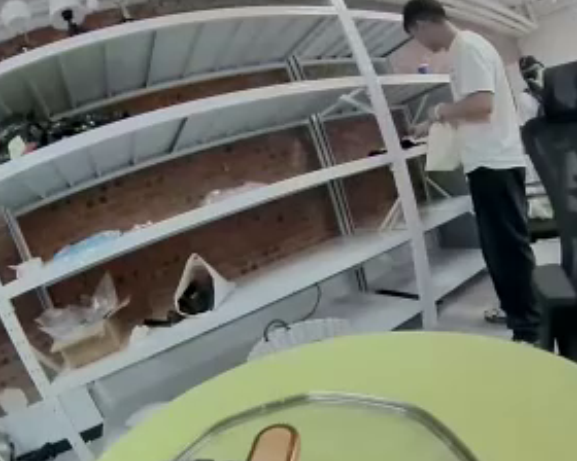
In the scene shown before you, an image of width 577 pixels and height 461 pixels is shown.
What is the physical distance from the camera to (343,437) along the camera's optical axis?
26.5 centimetres

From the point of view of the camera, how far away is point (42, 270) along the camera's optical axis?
0.892 m

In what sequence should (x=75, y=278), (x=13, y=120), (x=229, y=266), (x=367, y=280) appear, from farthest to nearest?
(x=367, y=280)
(x=229, y=266)
(x=75, y=278)
(x=13, y=120)

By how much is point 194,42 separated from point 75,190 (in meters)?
0.990

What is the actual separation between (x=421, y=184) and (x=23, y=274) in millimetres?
2915

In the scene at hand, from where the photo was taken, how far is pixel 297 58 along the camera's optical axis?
2.229 m

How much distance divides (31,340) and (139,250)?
0.824 meters

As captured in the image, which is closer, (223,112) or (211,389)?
(211,389)

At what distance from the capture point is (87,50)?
1121 mm

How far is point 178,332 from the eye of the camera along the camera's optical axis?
1.124 m

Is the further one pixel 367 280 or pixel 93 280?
pixel 367 280

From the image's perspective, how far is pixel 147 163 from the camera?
5.479 feet

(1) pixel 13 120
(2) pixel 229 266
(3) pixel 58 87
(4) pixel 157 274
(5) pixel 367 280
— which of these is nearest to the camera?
(1) pixel 13 120

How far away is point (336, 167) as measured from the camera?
1.553 meters

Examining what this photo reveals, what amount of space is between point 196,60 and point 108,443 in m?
2.091

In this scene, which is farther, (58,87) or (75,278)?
(75,278)

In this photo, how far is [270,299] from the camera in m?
1.337

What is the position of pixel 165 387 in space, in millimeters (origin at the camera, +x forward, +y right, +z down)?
(1513, -675, 884)

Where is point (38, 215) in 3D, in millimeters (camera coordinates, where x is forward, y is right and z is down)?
(1402, -1355, -158)

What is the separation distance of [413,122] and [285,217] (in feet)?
4.843

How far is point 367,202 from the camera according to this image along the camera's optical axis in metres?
2.493

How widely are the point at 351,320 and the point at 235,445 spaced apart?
5.440 feet

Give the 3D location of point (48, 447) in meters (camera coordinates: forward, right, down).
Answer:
(1.209, -1.422, 1.279)
